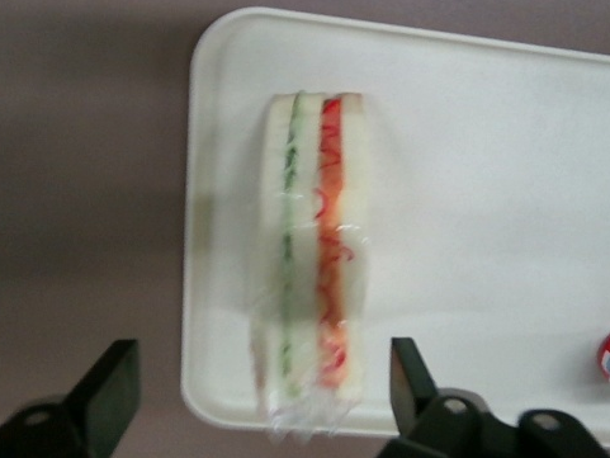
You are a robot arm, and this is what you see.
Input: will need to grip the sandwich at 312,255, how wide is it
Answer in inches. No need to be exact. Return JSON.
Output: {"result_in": 2}
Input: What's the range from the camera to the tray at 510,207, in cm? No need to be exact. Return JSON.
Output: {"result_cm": 28}
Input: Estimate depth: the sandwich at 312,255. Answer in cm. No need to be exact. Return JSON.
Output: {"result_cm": 20}
